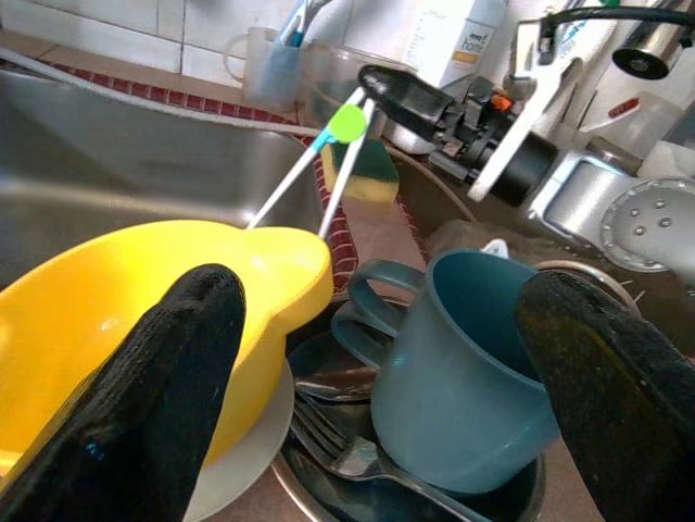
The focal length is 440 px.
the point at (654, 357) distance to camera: 0.07 m
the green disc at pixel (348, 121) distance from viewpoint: 0.31 m
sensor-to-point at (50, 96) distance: 0.44 m
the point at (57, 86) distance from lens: 0.44 m
